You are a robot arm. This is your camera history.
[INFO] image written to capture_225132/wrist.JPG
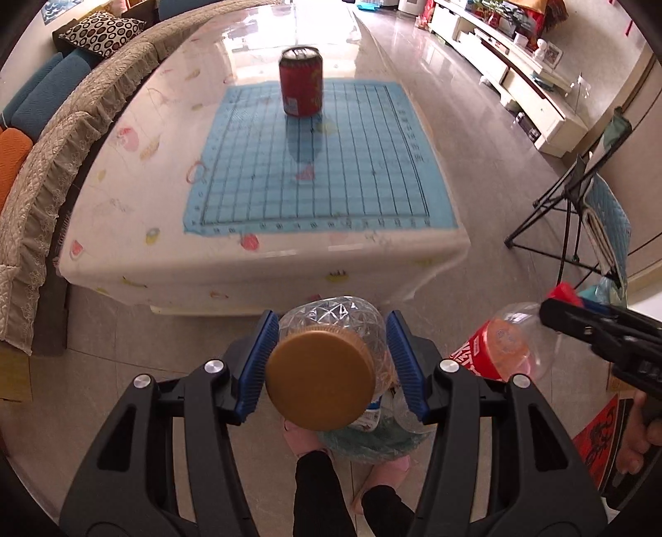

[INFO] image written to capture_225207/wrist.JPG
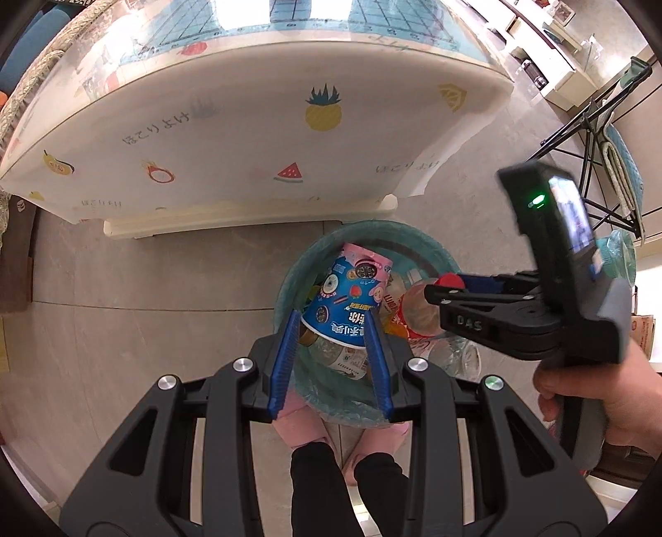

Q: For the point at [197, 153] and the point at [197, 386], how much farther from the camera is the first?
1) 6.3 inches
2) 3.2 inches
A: 1
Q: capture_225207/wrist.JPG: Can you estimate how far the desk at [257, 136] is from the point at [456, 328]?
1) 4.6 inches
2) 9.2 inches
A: 2
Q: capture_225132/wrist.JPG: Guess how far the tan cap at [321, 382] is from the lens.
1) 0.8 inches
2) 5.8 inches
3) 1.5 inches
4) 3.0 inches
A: 4
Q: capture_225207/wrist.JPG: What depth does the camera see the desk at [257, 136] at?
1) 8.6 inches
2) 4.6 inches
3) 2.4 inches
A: 1
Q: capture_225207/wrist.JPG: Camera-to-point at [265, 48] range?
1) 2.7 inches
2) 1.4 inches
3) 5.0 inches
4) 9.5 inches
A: 3
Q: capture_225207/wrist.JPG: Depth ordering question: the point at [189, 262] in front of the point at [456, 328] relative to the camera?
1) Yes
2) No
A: 2
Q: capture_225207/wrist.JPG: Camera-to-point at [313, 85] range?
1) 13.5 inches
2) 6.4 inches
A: 2
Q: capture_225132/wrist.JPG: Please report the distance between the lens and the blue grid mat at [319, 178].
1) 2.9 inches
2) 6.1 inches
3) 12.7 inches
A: 3
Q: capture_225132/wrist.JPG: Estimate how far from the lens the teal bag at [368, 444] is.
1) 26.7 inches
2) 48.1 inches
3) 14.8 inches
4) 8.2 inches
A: 3
